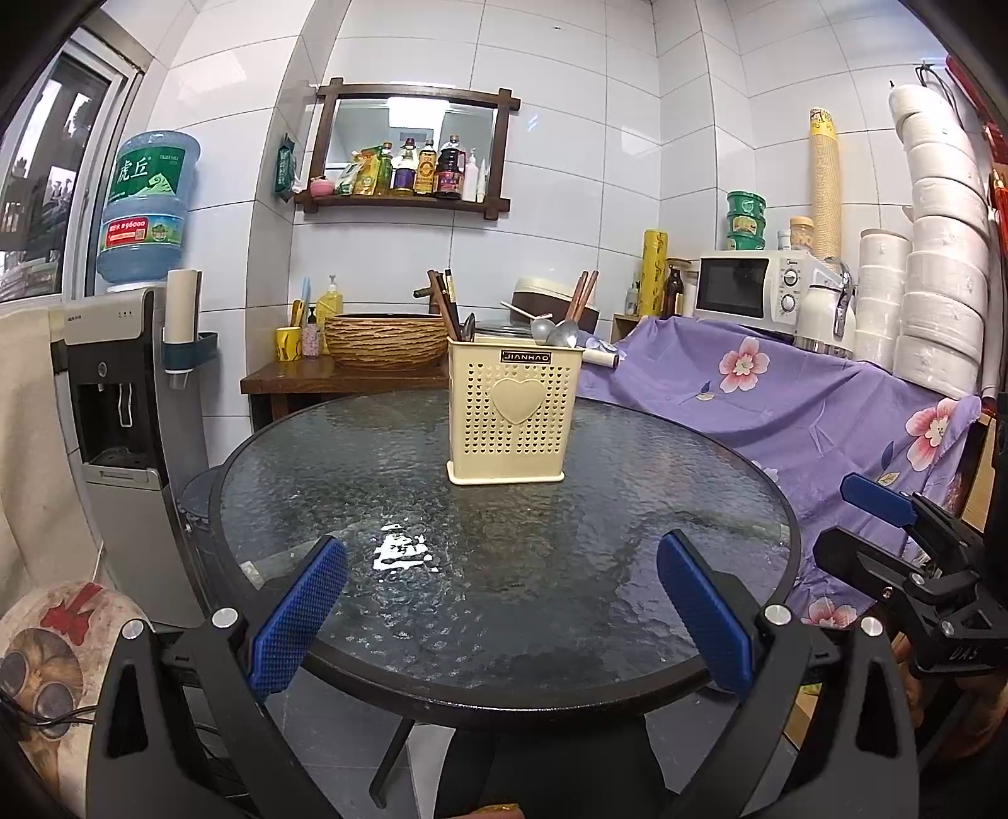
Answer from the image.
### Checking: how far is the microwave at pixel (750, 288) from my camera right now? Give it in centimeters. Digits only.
93.2

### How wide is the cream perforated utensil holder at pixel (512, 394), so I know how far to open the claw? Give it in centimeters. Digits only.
13.4

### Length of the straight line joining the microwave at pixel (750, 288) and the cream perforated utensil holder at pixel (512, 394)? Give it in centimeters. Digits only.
97.6

